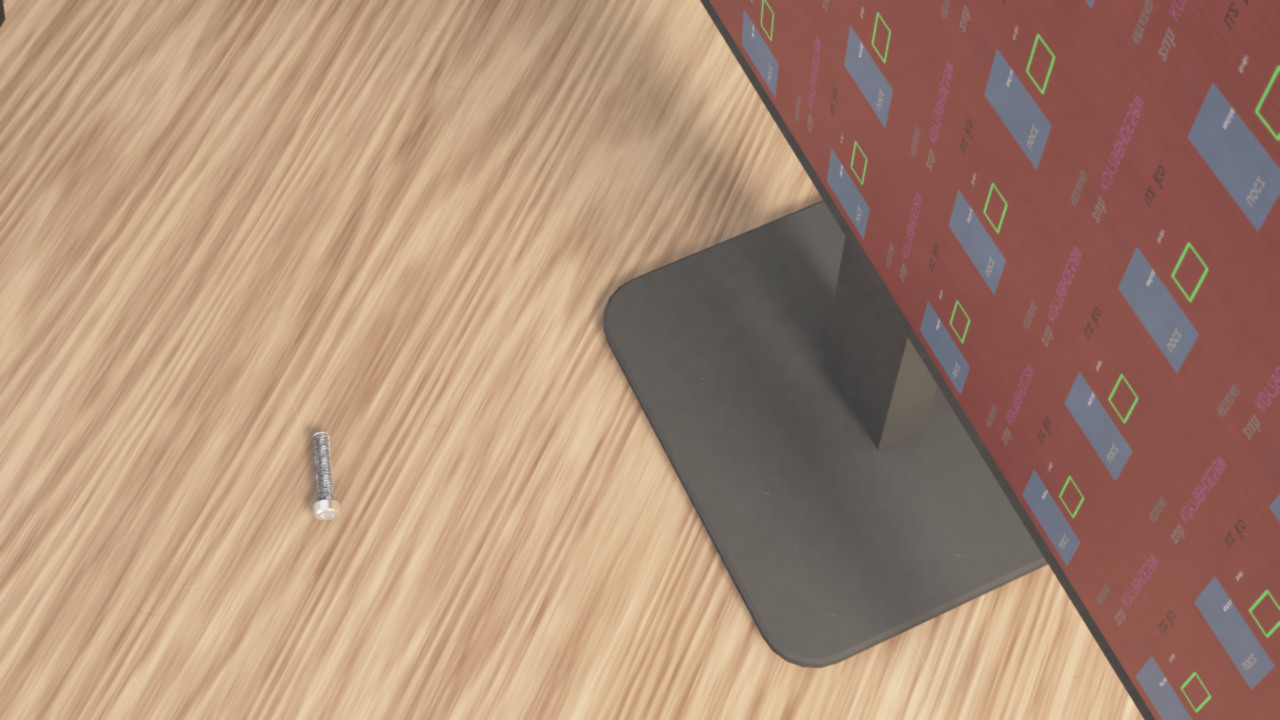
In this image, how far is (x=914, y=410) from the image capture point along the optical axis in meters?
0.818

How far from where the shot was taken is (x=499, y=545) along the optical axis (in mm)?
832

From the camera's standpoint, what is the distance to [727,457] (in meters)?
0.841

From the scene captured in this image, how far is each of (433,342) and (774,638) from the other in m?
0.228

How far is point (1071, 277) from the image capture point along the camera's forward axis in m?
0.549

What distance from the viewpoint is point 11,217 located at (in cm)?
91.9

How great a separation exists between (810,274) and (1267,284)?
1.468ft

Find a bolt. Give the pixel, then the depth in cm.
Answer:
(324,479), 83.8 cm

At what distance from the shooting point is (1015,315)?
601mm

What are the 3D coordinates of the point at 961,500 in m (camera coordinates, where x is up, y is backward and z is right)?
(-0.066, -0.829, 0.151)

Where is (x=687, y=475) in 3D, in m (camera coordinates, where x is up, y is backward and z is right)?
(-0.055, -0.837, 0.023)

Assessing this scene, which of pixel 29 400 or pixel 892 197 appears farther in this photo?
pixel 29 400

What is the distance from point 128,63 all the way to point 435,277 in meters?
0.222

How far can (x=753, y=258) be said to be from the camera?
35.10 inches

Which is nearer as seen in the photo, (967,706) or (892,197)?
(892,197)

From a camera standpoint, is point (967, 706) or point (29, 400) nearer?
point (967, 706)

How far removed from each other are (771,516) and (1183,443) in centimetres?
32.3

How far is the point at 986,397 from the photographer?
0.656 meters
